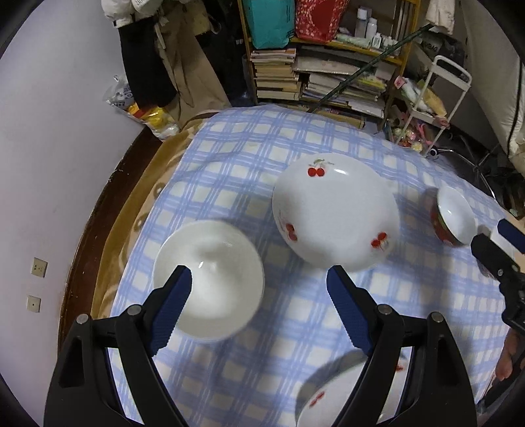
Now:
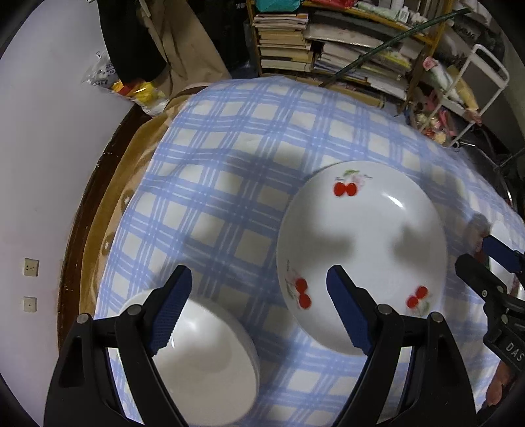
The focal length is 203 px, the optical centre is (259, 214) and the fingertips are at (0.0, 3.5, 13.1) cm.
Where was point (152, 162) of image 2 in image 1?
[180, 163]
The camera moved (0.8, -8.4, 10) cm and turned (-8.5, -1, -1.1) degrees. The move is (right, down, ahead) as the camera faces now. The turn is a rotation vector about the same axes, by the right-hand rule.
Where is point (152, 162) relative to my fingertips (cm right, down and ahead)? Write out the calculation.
Match in image 1: (180, 163)
Lens distortion: noticeable, but triangulation still works here
Corrected for the turn = (180, 163) rotated by (8.5, 1, 1.1) degrees = (181, 128)
Disparity in y = 128 − 162 = -34 px
Pixels from centre = 128 − 214 = -86 px
Depth = (focal length × move down − pixels from centre × move ahead) / disparity = (203 × (-8.4) − (-86) × 10) / (-34) = (-1705.2 − (-860)) / (-34) = -845.2 / (-34) = 24.9 cm
Right of the camera ≈ -15.0 cm
Down from the camera ≈ -7.3 cm
From the fingertips = (right, down, depth) − fingertips = (-15.0, -7.3, 24.9) − (0.0, 3.5, 13.1) = (-15.0, -10.8, 11.8) cm
Between the fingers? no
